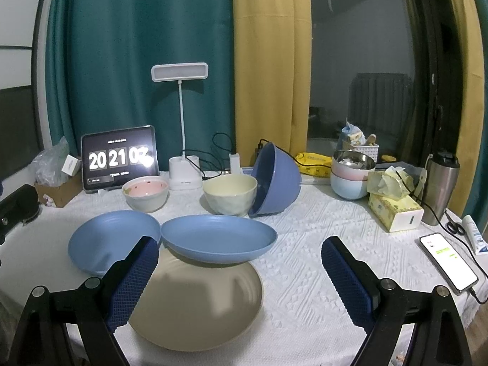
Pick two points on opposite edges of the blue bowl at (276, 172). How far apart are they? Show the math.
Actual size ~ 13.3 cm
Edges: (273, 213), (278, 148)
Apparent size = sqrt((278 - 273)**2 + (213 - 148)**2) = 65 px
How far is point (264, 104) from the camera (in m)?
0.608
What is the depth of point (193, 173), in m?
0.642
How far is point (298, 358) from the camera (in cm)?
17.8
